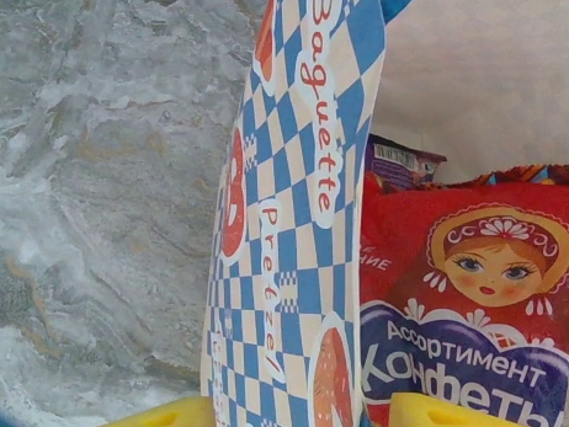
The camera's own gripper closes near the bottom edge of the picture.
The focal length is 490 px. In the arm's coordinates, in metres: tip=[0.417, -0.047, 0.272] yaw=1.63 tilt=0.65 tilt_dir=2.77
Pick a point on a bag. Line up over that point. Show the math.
Bag: at (287, 190)
Going straight down, the gripper lands at: (225, 364)
Gap right in the picture ≈ 0.006 m
Gap up in the picture ≈ 0.052 m
Picture right, in the arm's axes = (cos(yaw), sin(yaw)) = (cos(1.63), sin(1.63)) = (-0.059, 0.998)
Picture up, in the arm's axes = (-sin(yaw), cos(yaw)) = (-0.998, -0.059)
Move = gap right · picture right + gap up · picture up = 0.006 · (-0.059, 0.998) + 0.052 · (-0.998, -0.059) = (-0.052, 0.003) m
New position = tip + move = (0.417, -0.047) + (-0.052, 0.003) = (0.365, -0.044) m
Distance to move = √((-0.052)² + 0.003²) = 0.052 m
Lined up before the move (within 0.02 m)? 0.052 ≥ 0.02, so no
